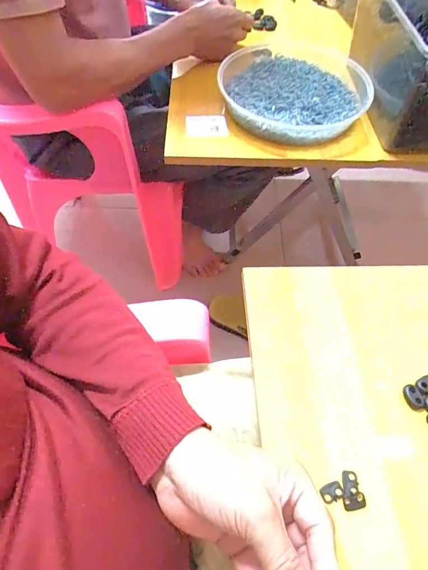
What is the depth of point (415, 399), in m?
0.336
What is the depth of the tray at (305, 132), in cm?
58.3
